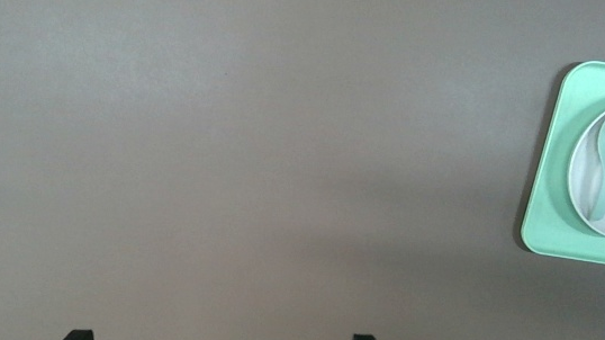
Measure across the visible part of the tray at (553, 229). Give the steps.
Physical size ≈ 24.9 cm
Edges: (564, 78), (564, 257)
Size in the image = 257 - 78 = 179 px
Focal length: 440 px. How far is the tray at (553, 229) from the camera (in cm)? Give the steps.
Depth = focal length * physical size / size in the image = 440 * 24.9 / 179 = 61.2 cm
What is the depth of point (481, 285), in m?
0.632
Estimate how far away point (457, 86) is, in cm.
58.4
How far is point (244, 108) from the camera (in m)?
0.596
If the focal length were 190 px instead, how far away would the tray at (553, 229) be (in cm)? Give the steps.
Depth = focal length * physical size / size in the image = 190 * 24.9 / 179 = 26.4 cm
